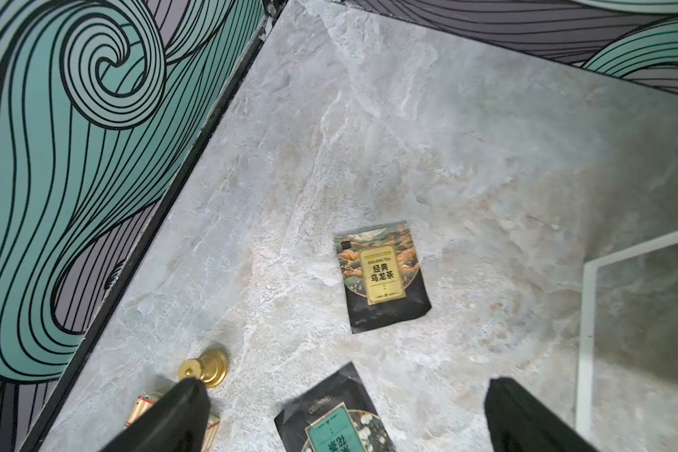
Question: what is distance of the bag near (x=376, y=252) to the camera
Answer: Around 0.295 m.

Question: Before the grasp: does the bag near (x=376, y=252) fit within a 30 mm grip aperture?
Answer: Nope.

